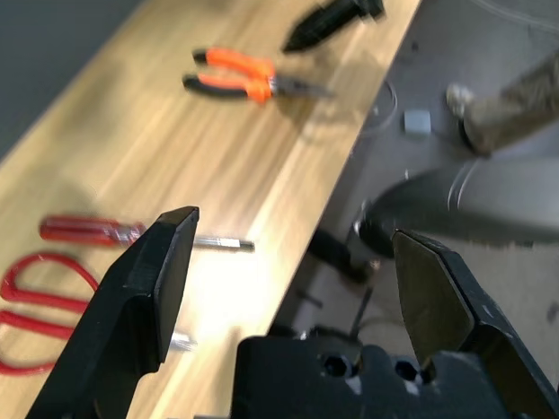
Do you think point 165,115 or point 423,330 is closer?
point 423,330

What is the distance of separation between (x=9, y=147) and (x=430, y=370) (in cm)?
38.7

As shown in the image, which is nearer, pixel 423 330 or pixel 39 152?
pixel 423 330

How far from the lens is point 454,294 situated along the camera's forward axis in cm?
8.7

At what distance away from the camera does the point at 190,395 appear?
10.58 inches

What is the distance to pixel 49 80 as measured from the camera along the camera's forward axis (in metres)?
0.336

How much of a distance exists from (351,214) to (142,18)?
703mm

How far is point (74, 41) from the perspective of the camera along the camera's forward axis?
0.347 meters

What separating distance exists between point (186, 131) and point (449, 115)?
0.993 metres

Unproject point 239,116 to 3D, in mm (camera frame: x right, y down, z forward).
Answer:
(-43, -98, 374)

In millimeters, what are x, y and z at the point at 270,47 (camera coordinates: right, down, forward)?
(-12, -190, 414)

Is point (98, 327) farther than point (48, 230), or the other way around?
point (48, 230)

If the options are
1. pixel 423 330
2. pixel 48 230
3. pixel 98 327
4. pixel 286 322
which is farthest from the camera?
pixel 286 322

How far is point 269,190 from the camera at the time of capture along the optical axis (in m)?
0.339

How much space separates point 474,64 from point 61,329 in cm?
137.6

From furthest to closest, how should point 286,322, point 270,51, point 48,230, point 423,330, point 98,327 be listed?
point 286,322, point 270,51, point 48,230, point 423,330, point 98,327

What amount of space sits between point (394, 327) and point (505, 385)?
849 millimetres

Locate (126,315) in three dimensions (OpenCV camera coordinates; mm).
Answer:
(-34, 24, 78)

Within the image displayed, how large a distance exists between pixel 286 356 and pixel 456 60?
4.579 feet

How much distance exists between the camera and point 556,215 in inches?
13.38

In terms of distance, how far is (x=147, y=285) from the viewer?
8.3 centimetres

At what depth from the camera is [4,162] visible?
322 millimetres

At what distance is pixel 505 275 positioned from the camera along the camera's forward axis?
1013 mm
